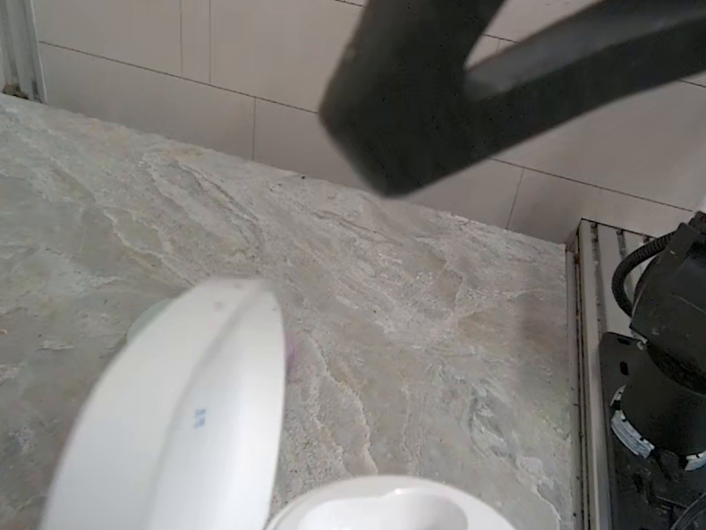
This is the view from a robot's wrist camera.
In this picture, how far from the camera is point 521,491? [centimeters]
About 38.3 cm.
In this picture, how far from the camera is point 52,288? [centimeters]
About 49.0 cm.
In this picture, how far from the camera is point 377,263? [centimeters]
About 56.8 cm.
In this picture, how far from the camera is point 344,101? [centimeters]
About 7.0 cm.
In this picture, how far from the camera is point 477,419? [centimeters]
About 42.7 cm.
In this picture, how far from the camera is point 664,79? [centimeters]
About 6.7 cm.
